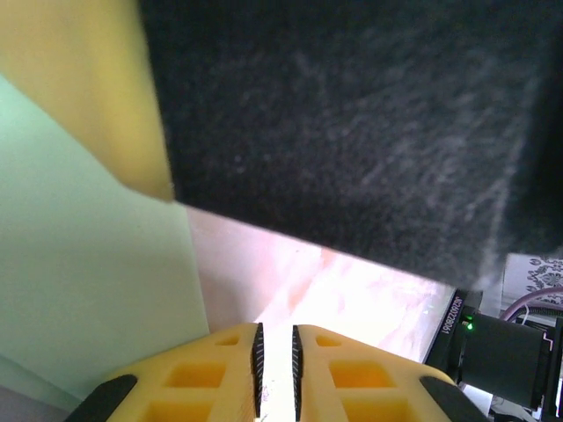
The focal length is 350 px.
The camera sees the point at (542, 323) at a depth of 519 mm.
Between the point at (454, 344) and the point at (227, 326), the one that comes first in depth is the point at (227, 326).
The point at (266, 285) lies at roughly 104 mm from the camera.
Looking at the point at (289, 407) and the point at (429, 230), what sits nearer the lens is the point at (429, 230).
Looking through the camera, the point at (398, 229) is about 30 mm away.
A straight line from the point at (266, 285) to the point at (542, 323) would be 599 mm long.
